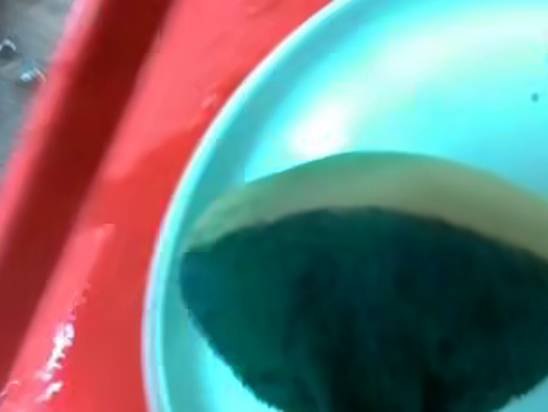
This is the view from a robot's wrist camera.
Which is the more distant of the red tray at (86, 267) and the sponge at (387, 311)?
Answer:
the red tray
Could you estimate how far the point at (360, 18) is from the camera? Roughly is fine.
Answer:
approx. 13 centimeters
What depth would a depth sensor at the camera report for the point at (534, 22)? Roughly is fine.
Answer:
approx. 13 centimeters
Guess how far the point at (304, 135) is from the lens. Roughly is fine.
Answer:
approx. 14 centimeters
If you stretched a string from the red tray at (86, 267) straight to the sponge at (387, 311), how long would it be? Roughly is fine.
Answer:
approx. 9 centimeters
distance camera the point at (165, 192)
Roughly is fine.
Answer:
approx. 14 centimeters
